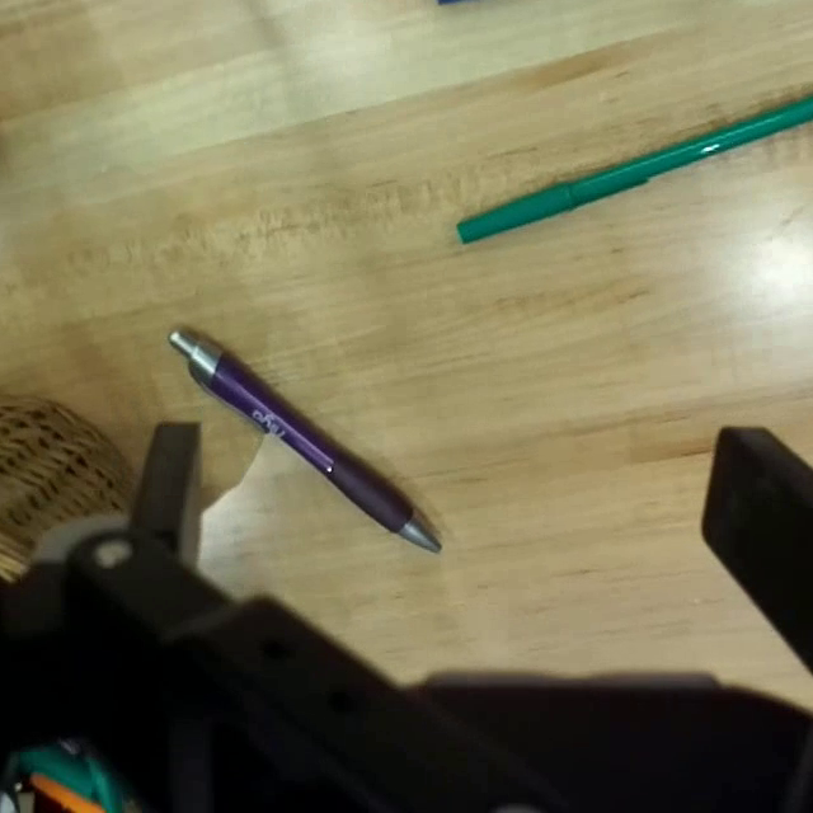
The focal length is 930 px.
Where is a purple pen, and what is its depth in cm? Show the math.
Pixel: (305, 440)
Opposite edges: (170, 333), (441, 549)
Apparent size = √((441 − 170)² + (549 − 333)²) = 347 px
True size ≈ 13.7 cm
Depth = focal length × true size ÷ apparent size = 930 × 13.7 ÷ 347 = 36.7 cm
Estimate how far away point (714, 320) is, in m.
0.33
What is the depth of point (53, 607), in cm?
11.0
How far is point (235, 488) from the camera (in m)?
0.38
